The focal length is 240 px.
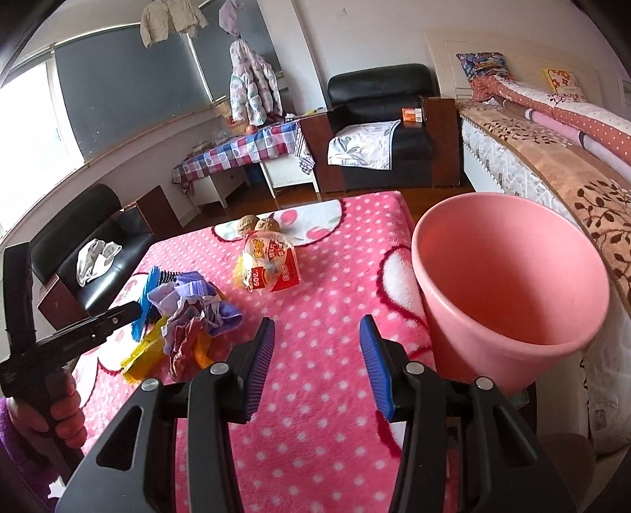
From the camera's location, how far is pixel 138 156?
1.437 meters

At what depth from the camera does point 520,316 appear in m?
0.266

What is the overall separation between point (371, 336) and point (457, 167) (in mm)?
1422

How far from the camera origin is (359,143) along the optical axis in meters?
1.247

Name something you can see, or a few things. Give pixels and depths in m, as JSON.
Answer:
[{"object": "pink bin", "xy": [508, 287], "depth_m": 0.277}]

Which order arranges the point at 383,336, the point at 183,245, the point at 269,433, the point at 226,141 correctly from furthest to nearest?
the point at 226,141 > the point at 183,245 > the point at 383,336 > the point at 269,433

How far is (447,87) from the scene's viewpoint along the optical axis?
48.78 inches

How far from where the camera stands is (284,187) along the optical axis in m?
1.842

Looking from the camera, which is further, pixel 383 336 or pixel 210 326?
pixel 210 326

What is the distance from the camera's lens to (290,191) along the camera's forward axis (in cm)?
183.6

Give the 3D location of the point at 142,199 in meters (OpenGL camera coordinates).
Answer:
(-0.873, 0.305, -0.966)

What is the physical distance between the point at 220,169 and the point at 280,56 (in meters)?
1.109

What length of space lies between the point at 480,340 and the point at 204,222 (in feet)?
6.951

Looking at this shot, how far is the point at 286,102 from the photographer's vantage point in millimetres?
1780

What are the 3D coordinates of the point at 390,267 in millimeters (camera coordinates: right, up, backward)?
(72, -7, -233)

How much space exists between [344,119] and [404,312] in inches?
63.41

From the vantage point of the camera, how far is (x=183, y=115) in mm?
1769

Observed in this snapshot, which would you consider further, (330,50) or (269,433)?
(330,50)
